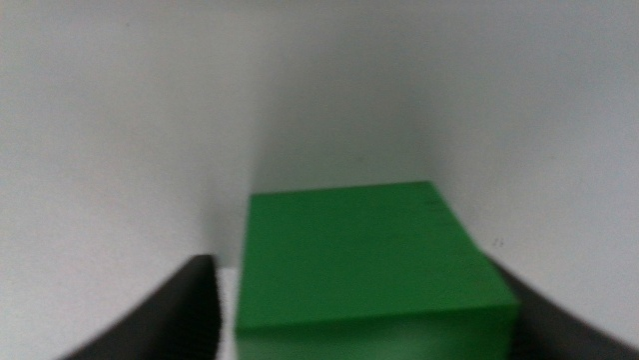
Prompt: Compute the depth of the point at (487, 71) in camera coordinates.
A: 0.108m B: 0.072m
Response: A

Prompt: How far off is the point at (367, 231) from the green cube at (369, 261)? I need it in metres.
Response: 0.010m

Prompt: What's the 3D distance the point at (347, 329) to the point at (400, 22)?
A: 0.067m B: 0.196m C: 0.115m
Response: A

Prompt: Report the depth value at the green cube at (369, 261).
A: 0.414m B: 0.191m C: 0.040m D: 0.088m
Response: D

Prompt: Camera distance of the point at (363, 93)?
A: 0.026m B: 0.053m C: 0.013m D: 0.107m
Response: D

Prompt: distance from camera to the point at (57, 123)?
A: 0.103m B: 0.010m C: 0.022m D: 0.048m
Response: A

